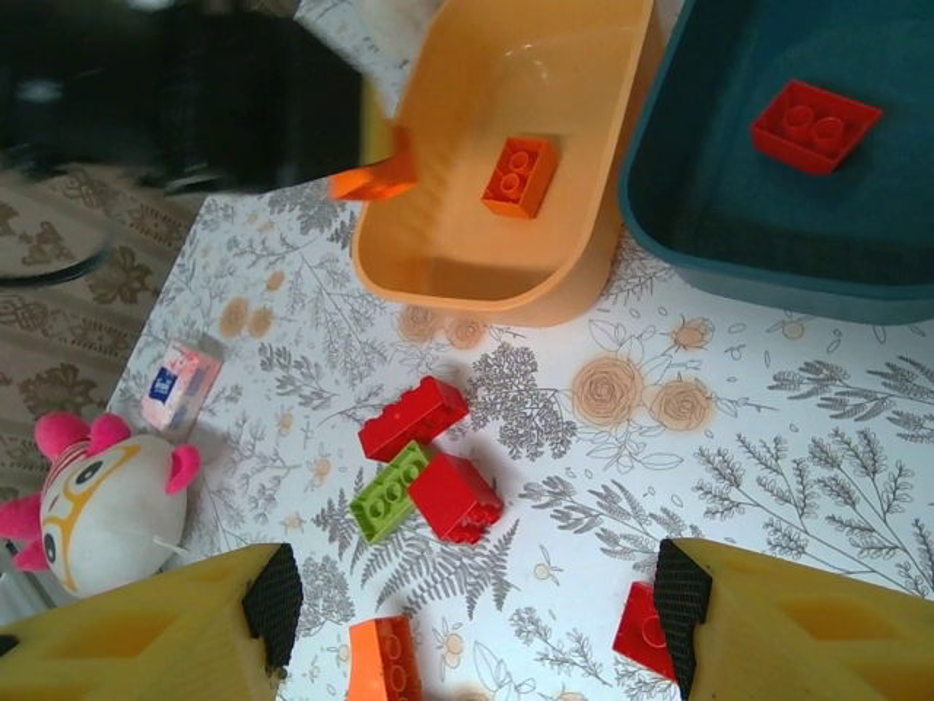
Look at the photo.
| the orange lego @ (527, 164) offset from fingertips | 1.5 inches to the right, 1.0 inches up, 12.3 inches forward. |
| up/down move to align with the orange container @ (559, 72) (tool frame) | 3.2 inches up. |
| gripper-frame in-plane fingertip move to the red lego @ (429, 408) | 0.9 inches to the left, 4.0 inches down. |
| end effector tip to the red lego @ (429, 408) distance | 9.7 inches. |
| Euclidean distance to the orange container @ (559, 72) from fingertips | 15.5 inches. |
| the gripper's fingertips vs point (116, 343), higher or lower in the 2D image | Lower. |
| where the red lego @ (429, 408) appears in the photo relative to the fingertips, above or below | Above. |
